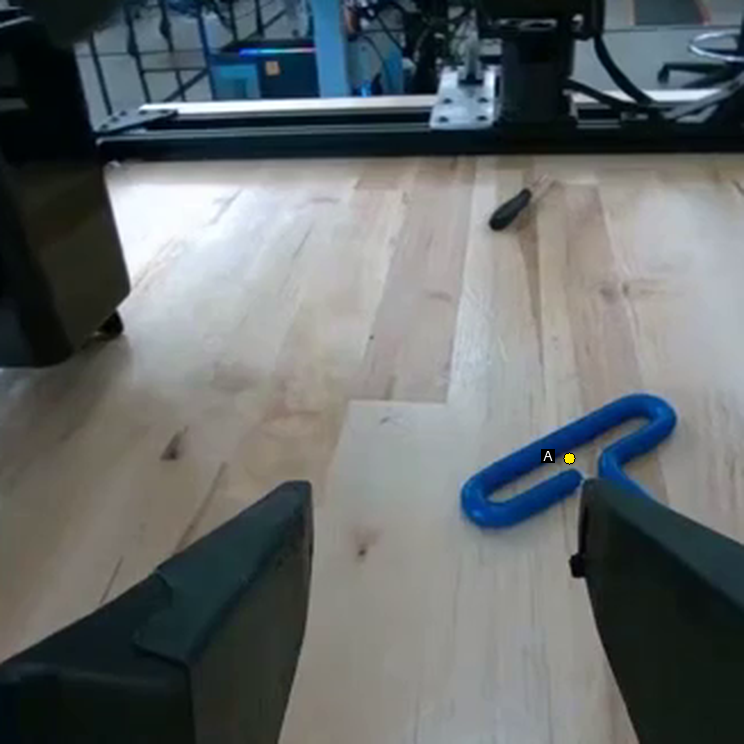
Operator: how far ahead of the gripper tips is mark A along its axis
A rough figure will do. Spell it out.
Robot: Seventeen centimetres
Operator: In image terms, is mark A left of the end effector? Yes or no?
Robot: No
